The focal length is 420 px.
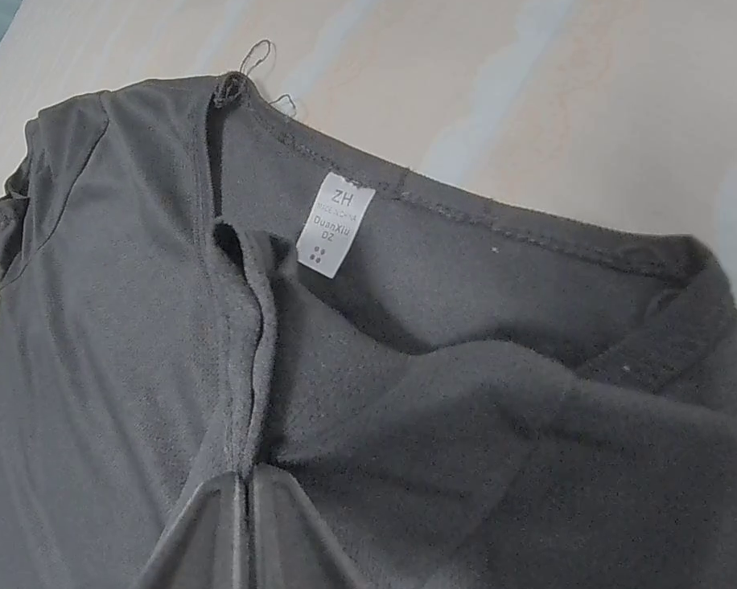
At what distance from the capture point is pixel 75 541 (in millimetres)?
160

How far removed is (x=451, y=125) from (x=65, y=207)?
9.65 inches

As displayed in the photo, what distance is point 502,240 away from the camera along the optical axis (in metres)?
0.112

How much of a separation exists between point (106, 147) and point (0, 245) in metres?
0.141

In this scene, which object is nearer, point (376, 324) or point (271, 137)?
point (376, 324)

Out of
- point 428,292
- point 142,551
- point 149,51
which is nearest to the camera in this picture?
point 428,292

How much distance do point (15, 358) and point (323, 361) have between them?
24.7 centimetres

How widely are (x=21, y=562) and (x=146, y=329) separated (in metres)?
0.194

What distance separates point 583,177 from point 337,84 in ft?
0.311

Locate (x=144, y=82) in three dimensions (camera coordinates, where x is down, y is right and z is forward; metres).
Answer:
(-0.124, -0.123, 0.197)

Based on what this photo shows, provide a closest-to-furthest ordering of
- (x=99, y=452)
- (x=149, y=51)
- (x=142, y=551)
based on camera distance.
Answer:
(x=142, y=551) < (x=99, y=452) < (x=149, y=51)

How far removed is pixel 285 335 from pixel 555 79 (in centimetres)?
11.0

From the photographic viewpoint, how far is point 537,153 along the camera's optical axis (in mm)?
116

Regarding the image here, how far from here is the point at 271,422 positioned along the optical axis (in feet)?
0.363

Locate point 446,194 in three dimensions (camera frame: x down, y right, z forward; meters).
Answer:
(-0.029, 0.023, 0.123)

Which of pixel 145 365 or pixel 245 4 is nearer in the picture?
pixel 145 365

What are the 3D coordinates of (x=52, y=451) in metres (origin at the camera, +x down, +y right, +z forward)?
(0.094, -0.168, 0.180)

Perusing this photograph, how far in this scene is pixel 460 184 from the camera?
0.411 ft

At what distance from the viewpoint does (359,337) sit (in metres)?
0.115

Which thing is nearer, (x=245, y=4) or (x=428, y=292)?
(x=428, y=292)

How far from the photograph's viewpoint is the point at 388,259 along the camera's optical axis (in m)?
0.126

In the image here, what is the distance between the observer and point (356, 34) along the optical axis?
15.2 cm

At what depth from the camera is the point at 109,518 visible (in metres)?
0.153
